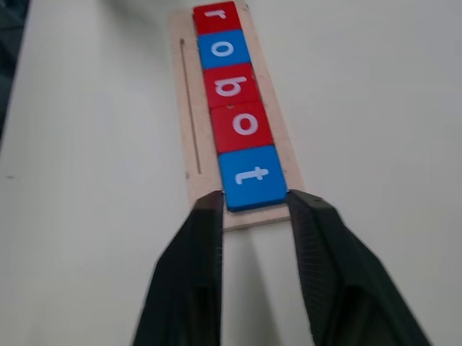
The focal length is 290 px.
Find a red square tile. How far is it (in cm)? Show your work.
Location: (241, 126)
Edge pixels: (214, 131), (268, 121)
Apparent span = sqrt((268 - 214)^2 + (131 - 121)^2) = 55 px
Actual span: about 3.1 cm
Distance = focal length * actual span / apparent span = 290 * 3.1 / 55 = 16.3 cm
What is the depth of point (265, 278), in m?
0.14
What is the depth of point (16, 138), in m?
0.18
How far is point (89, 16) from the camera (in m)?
0.22
